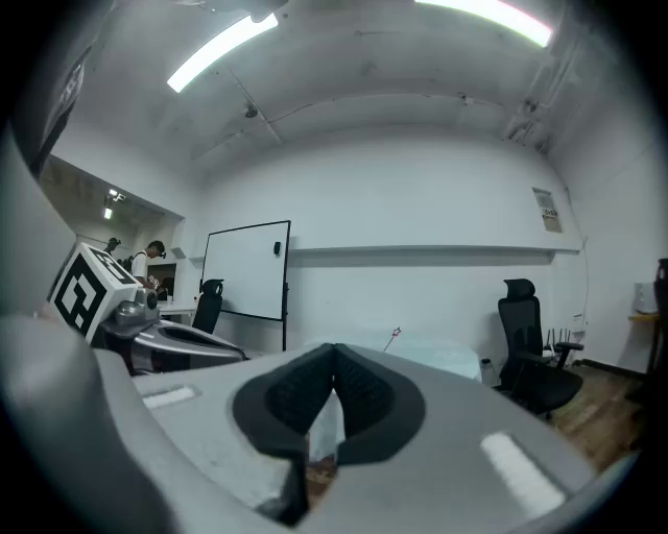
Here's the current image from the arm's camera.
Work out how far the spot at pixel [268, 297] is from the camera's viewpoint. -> 52.1 inches from the camera.
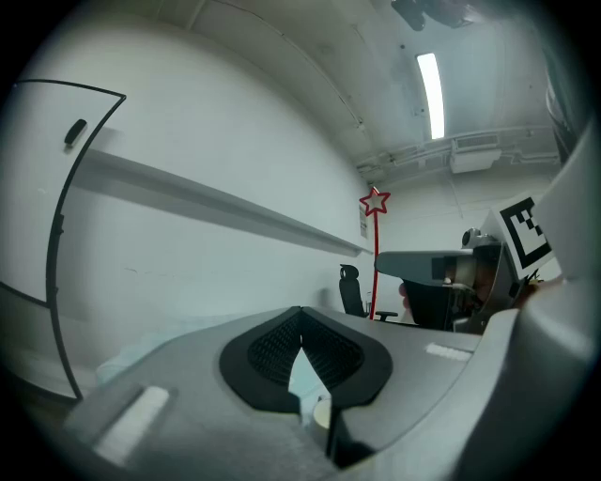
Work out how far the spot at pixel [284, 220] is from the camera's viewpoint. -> 47.0 inches from the camera.
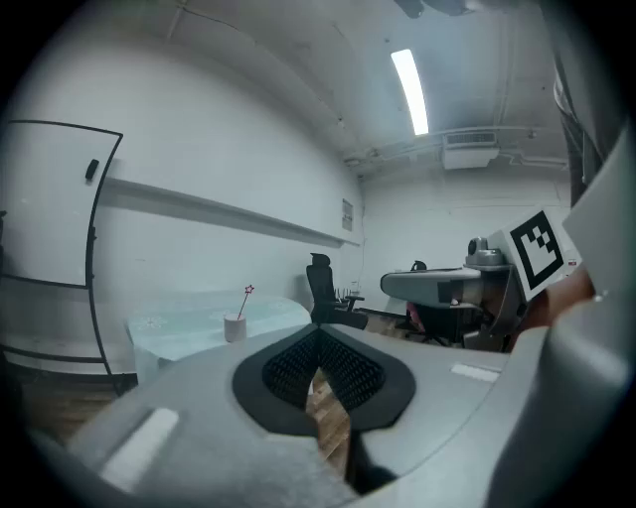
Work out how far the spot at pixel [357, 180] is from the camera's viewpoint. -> 129.9 inches from the camera.
